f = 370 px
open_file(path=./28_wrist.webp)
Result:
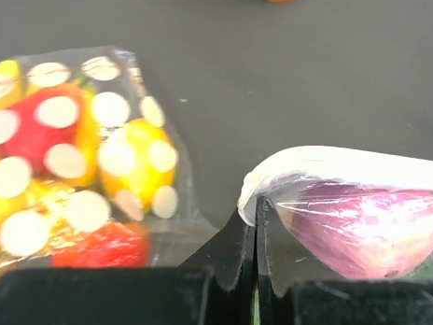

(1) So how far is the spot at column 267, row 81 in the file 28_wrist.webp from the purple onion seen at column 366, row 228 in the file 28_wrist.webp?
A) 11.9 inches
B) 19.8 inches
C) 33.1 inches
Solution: A) 11.9 inches
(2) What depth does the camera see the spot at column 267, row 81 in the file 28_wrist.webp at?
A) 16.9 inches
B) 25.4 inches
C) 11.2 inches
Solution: A) 16.9 inches
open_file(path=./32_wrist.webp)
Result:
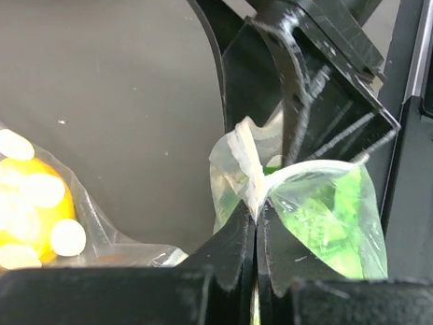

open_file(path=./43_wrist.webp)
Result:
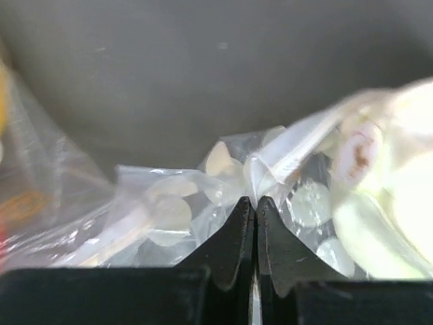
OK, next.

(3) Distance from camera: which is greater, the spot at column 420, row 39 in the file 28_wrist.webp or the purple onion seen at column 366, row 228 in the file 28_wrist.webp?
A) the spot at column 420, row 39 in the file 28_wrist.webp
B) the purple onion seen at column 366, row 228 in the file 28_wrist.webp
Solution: A) the spot at column 420, row 39 in the file 28_wrist.webp
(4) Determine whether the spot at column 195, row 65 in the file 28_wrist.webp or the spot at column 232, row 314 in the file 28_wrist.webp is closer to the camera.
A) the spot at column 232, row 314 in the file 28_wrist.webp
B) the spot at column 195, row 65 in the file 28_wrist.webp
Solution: A) the spot at column 232, row 314 in the file 28_wrist.webp
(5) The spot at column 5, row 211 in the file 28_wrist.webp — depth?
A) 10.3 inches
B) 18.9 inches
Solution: A) 10.3 inches
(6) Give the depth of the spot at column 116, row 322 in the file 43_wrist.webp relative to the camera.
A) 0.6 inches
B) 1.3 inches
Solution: B) 1.3 inches
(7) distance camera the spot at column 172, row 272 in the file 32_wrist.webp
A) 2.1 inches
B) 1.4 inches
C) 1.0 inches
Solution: B) 1.4 inches
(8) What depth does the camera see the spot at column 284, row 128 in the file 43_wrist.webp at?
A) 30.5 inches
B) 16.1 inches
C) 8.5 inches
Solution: C) 8.5 inches
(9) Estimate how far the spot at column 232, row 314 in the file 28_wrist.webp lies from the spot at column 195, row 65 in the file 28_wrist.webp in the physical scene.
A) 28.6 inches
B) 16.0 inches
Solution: B) 16.0 inches
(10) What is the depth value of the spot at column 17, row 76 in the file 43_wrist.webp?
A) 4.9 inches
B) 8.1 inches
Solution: B) 8.1 inches
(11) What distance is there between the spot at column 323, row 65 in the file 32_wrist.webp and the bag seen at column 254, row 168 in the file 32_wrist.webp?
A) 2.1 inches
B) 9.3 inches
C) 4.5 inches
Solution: A) 2.1 inches
